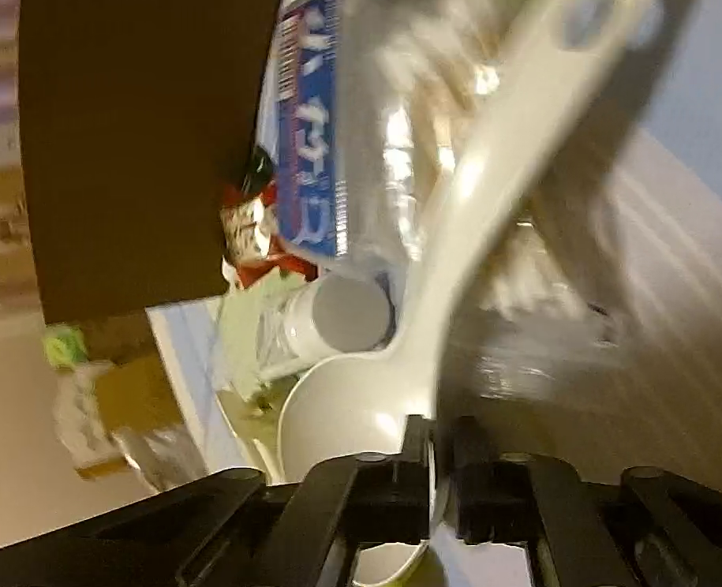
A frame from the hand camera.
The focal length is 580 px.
Query: By what amount is the spot at column 50, row 201 deeper than the spot at column 184, row 552? (Unit: centimeters) Leave out the unit.
Result: 20.0
Query: What depth does the camera see the spot at column 173, row 156 at? (Unit: centimeters) Leave out the unit.
Result: 28.7
Query: What's the depth to the spot at column 84, row 276? (Unit: centimeters) Leave out the unit.
Result: 30.9
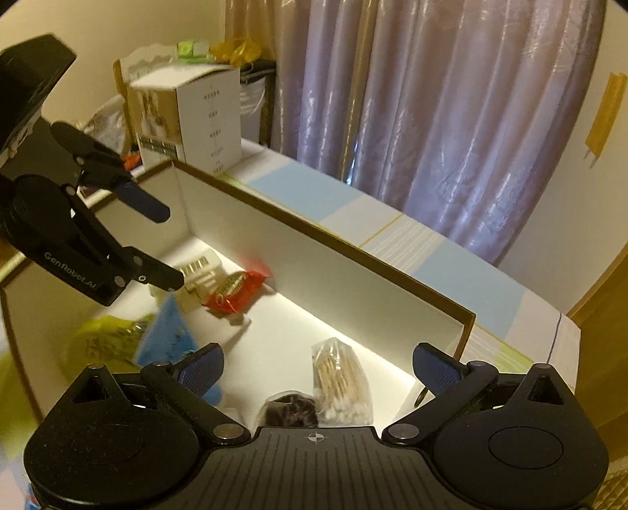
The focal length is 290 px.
Query: By what amount is the spot at column 289, row 284 deeper than the spot at column 488, row 383? (Unit: centimeters) Leave out the unit.
Result: 22.7
Query: What depth does the camera see the spot at column 266, row 104 at? (Unit: centimeters) Leave out the unit.
Result: 146.2
Query: What's the depth to the spot at column 229, row 176? (Unit: centimeters) Leave out the unit.
Result: 48.7
